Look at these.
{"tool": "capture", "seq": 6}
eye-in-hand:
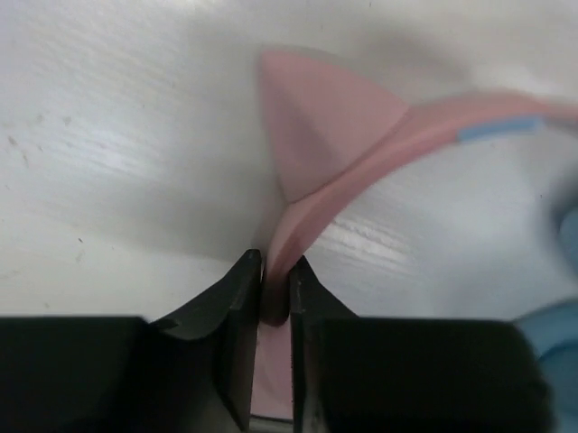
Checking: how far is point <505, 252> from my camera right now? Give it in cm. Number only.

16.4

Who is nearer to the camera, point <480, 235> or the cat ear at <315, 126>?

cat ear at <315, 126>

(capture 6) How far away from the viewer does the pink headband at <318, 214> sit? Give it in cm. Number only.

12.3

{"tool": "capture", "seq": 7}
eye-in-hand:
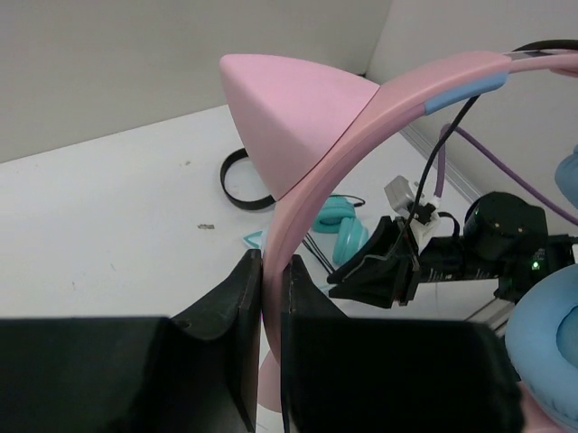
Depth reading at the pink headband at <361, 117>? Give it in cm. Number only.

10.6

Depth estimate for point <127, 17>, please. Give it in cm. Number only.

60.0

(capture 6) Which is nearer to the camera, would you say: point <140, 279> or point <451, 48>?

point <451, 48>

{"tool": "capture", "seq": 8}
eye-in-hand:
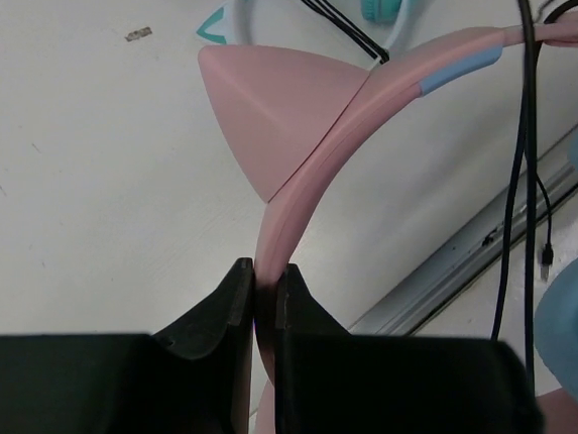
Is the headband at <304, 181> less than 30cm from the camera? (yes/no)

yes

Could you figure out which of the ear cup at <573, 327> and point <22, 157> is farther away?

point <22, 157>

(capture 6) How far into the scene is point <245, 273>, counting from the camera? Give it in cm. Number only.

11.7

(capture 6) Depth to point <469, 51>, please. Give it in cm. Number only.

12.0

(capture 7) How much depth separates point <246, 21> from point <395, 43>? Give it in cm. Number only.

21.2

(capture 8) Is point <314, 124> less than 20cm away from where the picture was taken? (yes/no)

yes

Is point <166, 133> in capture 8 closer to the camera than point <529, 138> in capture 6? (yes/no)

no

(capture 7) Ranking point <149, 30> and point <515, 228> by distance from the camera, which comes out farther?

point <149, 30>

